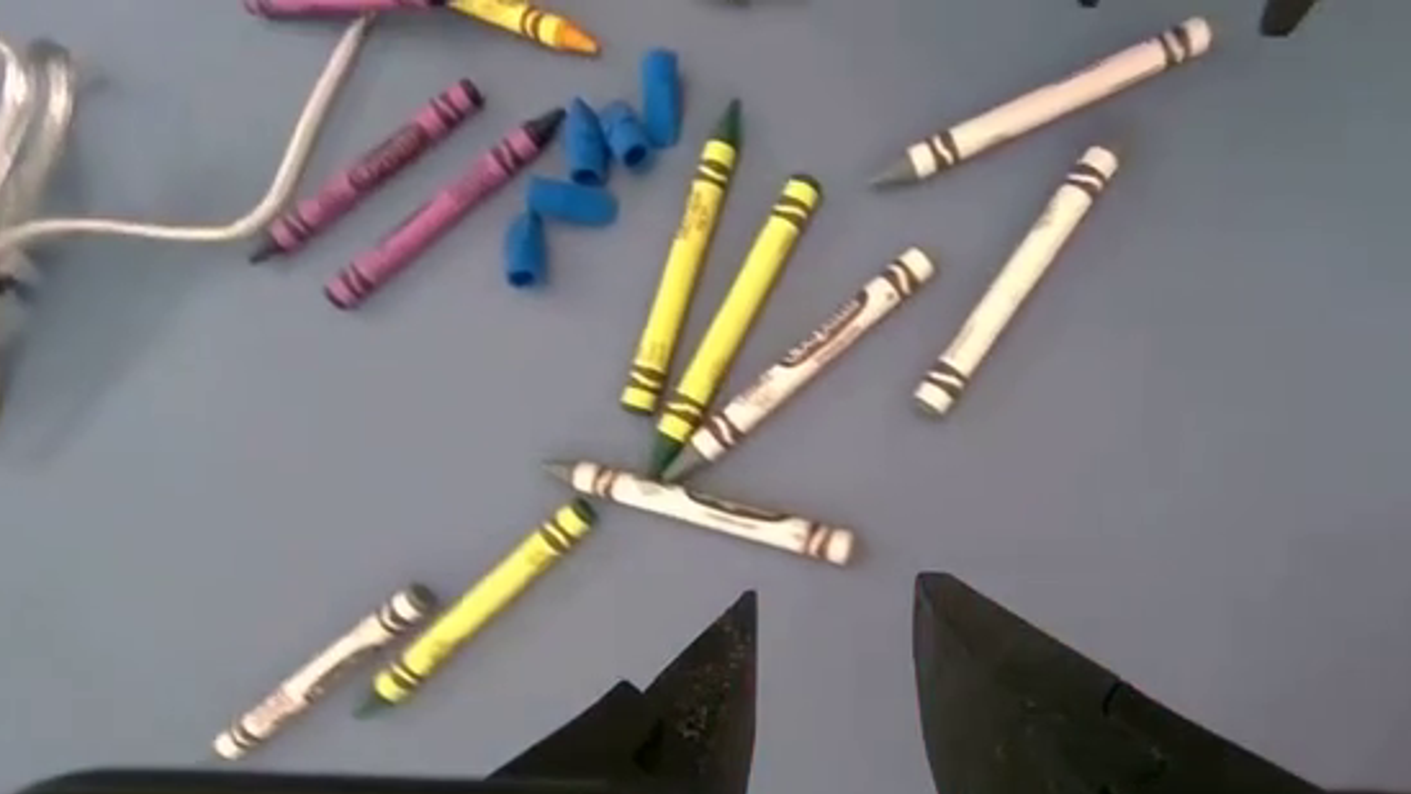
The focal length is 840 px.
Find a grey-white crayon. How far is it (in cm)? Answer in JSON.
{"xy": [710, 510], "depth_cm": 22.0}
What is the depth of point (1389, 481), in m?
0.192
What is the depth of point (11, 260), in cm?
28.3
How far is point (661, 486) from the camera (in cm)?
22.4
